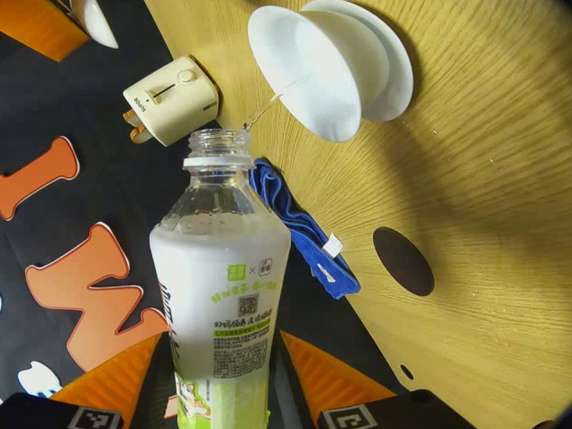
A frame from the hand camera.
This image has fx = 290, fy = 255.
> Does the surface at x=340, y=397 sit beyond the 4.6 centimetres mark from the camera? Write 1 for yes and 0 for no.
1
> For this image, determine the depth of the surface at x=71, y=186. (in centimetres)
Approx. 55.5 centimetres
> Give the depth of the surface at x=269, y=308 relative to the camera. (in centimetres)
Approx. 10.8 centimetres
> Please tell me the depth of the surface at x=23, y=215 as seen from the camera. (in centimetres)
Approx. 51.3 centimetres
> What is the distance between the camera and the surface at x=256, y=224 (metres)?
Approx. 0.101 metres
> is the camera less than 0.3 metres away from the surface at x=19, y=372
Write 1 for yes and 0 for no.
0
